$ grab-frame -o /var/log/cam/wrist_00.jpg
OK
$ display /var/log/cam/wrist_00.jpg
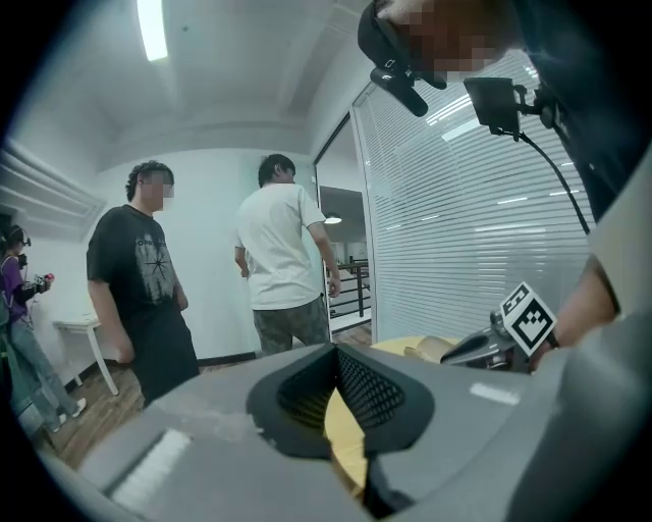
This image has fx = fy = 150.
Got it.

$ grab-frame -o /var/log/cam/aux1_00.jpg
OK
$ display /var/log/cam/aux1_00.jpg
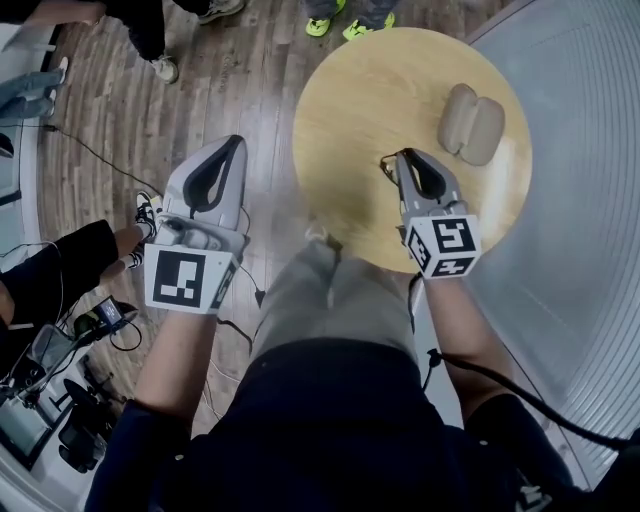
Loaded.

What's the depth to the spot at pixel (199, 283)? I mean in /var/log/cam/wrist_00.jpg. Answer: 126.5 cm
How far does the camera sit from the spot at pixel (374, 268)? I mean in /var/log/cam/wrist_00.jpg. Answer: 97.5 cm
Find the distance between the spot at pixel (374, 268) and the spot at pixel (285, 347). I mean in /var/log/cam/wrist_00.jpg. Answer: 70.7 cm
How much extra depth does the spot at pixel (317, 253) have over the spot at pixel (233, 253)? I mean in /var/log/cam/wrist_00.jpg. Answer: 36.5 cm
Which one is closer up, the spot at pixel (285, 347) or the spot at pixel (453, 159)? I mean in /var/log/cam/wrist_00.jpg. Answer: The spot at pixel (453, 159)
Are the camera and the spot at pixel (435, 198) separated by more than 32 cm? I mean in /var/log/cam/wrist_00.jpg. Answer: Yes
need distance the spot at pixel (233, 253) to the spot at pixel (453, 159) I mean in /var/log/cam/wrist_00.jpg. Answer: 180.4 cm
